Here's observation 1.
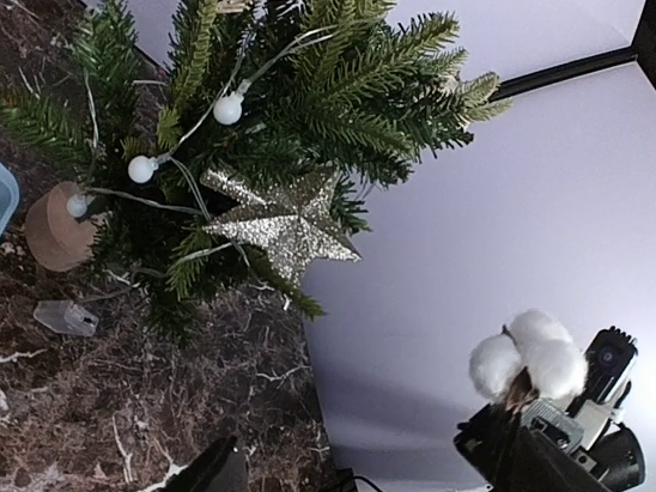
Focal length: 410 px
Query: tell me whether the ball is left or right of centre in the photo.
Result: left
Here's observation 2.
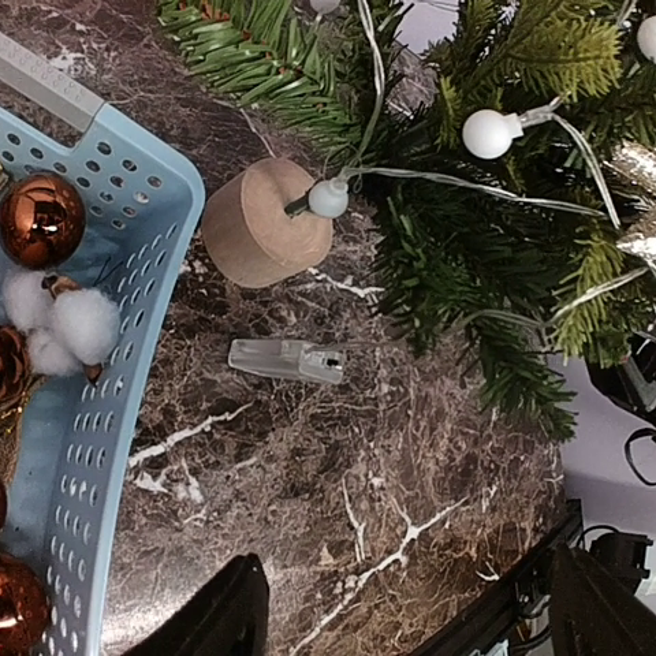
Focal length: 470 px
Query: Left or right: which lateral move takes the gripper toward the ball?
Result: right
